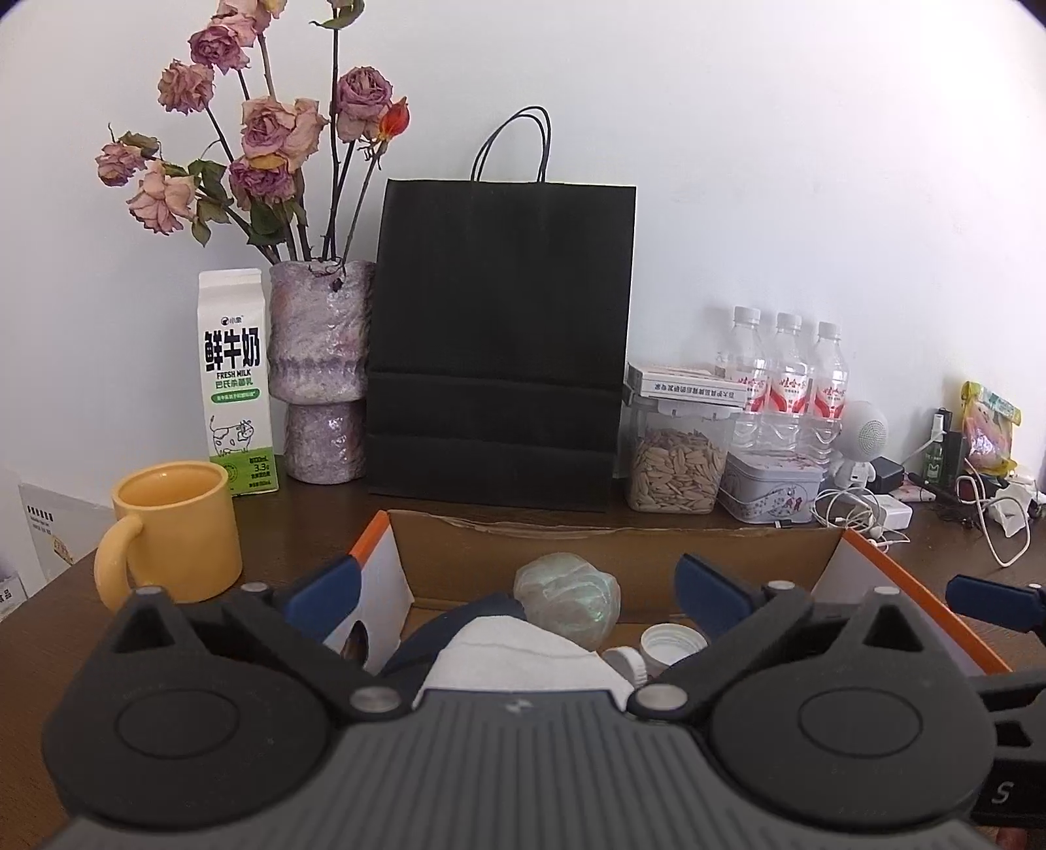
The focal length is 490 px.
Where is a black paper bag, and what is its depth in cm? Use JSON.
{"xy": [499, 323], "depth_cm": 46.5}
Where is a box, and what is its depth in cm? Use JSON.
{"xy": [230, 314], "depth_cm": 40.9}
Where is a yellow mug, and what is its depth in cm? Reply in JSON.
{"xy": [176, 538], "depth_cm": 25.9}
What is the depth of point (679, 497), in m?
0.493
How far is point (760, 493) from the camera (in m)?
0.470
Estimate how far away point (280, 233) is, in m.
0.437
